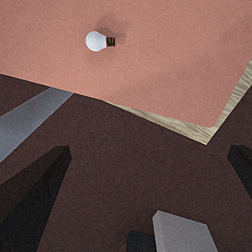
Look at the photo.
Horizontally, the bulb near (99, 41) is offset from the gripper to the left.
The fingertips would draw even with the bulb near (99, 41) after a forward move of 175 millimetres.
